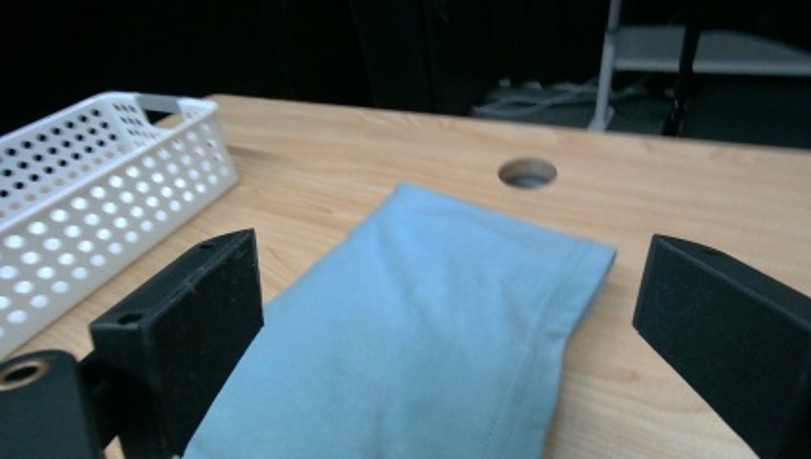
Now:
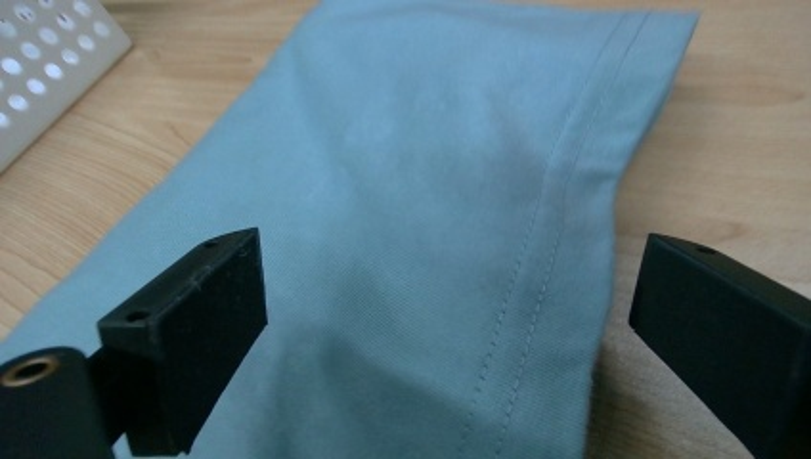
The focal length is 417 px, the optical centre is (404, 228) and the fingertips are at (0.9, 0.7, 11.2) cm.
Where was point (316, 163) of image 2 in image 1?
[395, 301]
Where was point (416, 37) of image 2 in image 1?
[459, 234]
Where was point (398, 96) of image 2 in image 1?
[448, 271]
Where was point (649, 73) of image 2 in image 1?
[586, 282]
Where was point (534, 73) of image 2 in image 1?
[526, 272]
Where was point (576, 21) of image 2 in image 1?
[550, 242]
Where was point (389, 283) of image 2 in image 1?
[443, 377]
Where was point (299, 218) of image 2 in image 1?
[385, 333]
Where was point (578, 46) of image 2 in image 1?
[549, 259]
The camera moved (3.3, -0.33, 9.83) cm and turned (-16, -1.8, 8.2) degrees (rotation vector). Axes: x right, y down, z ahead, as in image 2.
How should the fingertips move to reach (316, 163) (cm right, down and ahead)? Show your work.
Match in image 1: (395, 301)
Lens distortion: small
Without the rotation = (395, 301) rotated by (16, 1.8, -8.2) degrees = (410, 184)
Disparity in x = 410 - 316 = 94 px
Pixels from centre = 410 - 404 = 6 px
Depth = (focal length * move right - pixels from centre * move ahead) / disparity = (417 * 3.3 - 6 * 9.83) / 94 = (1376.1 - 58.98) / 94 = 1317.12 / 94 = 14.0 cm
Right of the camera = (x - centre x) * depth / focal length = (316 - 404) * 14.0 / 417 = -3.0 cm
Down from the camera = (y - centre y) * depth / focal length = (163 - 228) * 14.0 / 417 = -2.2 cm
Offset = (right, down, depth) - fingertips = (-3.0, -2.2, 14.0) - (0.9, 0.7, 11.2) = (-3.9, -2.9, 2.8) cm
Would the fingertips close on that exact spot? no
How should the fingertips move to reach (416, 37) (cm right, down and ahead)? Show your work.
Match in image 1: (459, 234)
Lens distortion: small
Without the rotation = (459, 234) rotated by (16, 1.8, -8.2) degrees = (467, 106)
Disparity in y = 106 - 37 = 69 px
Pixels from centre = 106 - 228 = -122 px
Depth = (focal length * move down - pixels from centre * move ahead) / disparity = (417 * (-0.33) - (-122) * 9.83) / 69 = (-137.61 - (-1199.26)) / 69 = 1061.65 / 69 = 15.4 cm
Right of the camera = (x - centre x) * depth / focal length = (416 - 404) * 15.4 / 417 = 0.4 cm
Down from the camera = (y - centre y) * depth / focal length = (37 - 228) * 15.4 / 417 = -7.1 cm
Offset = (right, down, depth) - fingertips = (0.4, -7.1, 15.4) - (0.9, 0.7, 11.2) = (-0.5, -7.8, 4.2) cm
Would the fingertips close on that exact spot? no
